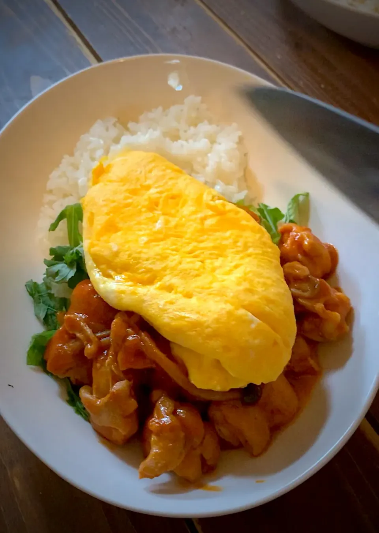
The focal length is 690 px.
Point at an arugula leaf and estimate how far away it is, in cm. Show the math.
Pixel: (277, 215)
Edge pixels: (235, 204), (307, 202)
Span in the image = √((307 − 235)² + (204 − 202)²) = 72 px
Actual span ≈ 4.0 cm
Distance = focal length × actual span ÷ span in the image = 690 × 4.0 ÷ 72 = 38.3 cm
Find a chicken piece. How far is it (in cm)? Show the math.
Pixel: (80, 336)
Edge pixels: (65, 376), (95, 291)
Span in the image = √((95 − 65)² + (376 − 291)²) = 90 px
Actual span ≈ 4.4 cm
Distance = focal length × actual span ÷ span in the image = 690 × 4.4 ÷ 90 = 33.7 cm
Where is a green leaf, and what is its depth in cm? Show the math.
Pixel: (45, 304)
Edge pixels: (31, 279), (58, 326)
Span in the image = √((58 − 31)² + (326 − 279)²) = 54 px
Actual span ≈ 2.8 cm
Distance = focal length × actual span ÷ span in the image = 690 × 2.8 ÷ 54 = 35.8 cm
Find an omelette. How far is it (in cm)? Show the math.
Pixel: (188, 270)
Edge pixels: (97, 166), (280, 372)
Span in the image = √((280 − 97)² + (372 − 166)²) = 276 px
Actual span ≈ 13.2 cm
Distance = focal length × actual span ÷ span in the image = 690 × 13.2 ÷ 276 = 33.0 cm
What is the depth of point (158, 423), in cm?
30.9
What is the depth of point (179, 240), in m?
0.340
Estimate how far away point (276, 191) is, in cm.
40.3
